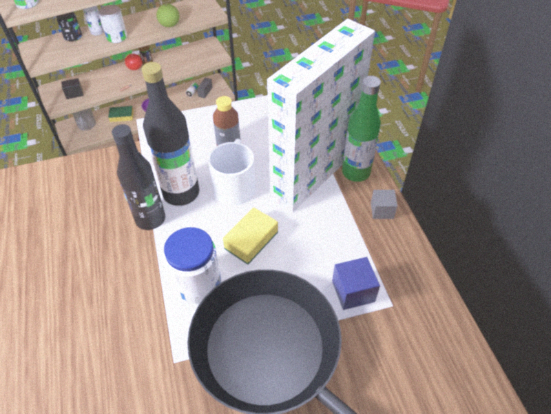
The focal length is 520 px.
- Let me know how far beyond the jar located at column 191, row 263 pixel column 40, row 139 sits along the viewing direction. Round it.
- It's 62 inches farther away.
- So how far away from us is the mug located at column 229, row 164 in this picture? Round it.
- Depth: 41 inches.
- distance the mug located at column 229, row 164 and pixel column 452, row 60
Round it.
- Looks like 22 inches.
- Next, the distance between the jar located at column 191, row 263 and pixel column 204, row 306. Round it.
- Just about 3 inches.
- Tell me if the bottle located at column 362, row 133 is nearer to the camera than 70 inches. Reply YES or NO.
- YES
